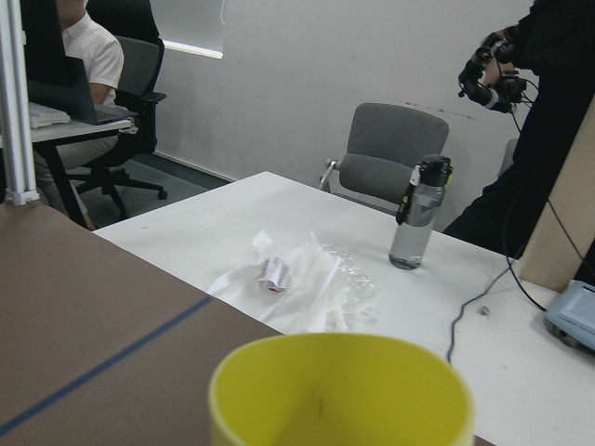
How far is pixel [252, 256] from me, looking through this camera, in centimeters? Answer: 85.6
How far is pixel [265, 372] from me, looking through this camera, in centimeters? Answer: 14.4
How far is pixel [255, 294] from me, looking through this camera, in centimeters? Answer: 70.7
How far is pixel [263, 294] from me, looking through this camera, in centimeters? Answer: 70.7
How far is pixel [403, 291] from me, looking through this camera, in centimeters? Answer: 83.0
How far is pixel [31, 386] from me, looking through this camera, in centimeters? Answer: 39.5
